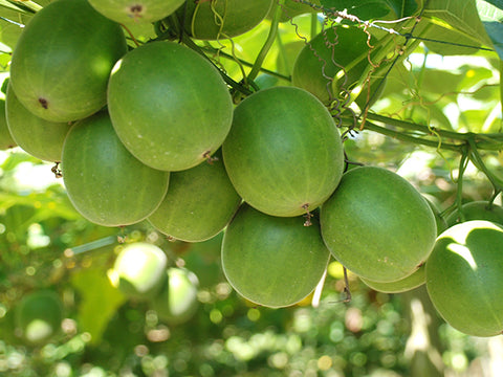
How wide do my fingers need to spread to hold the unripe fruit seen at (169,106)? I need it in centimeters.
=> 5.5 cm
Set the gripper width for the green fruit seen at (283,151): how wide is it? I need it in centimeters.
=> 5.3 cm
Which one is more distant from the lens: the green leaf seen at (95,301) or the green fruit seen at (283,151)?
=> the green leaf
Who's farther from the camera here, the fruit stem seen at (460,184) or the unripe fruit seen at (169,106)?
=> the fruit stem
